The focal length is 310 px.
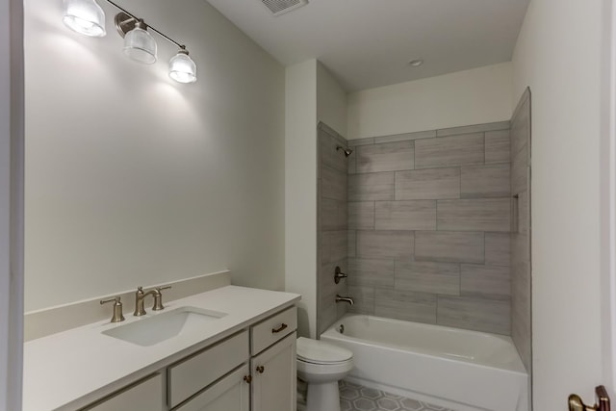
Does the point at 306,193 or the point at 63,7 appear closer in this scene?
the point at 63,7

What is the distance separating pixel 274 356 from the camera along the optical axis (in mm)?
1530

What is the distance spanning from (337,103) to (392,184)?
3.12ft

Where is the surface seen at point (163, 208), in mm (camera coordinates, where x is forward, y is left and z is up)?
(1581, 749, -15)

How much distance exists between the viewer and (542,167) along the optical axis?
1536 mm

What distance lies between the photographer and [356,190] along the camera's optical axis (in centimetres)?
313

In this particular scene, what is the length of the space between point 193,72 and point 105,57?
39 centimetres

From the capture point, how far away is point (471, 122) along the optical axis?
269 centimetres

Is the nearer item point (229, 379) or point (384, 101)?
point (229, 379)

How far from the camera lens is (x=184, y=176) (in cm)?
170

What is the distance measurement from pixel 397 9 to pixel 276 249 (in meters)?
1.89

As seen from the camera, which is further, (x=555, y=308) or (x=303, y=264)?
(x=303, y=264)

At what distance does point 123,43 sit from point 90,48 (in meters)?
0.15

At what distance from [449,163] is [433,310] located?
1.35 meters

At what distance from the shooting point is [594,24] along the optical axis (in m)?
0.87

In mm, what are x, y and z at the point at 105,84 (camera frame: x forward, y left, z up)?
(1337, 886, 530)

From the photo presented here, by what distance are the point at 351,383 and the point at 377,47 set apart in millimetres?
2644

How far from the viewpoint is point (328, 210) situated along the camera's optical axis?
273 centimetres

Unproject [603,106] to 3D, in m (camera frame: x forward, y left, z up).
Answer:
(0.63, -0.61, 0.20)

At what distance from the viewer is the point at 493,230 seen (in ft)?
8.50

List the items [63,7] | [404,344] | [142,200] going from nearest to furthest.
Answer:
[63,7] < [142,200] < [404,344]

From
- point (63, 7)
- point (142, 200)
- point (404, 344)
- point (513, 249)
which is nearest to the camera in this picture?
point (63, 7)

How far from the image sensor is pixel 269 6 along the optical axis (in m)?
1.89
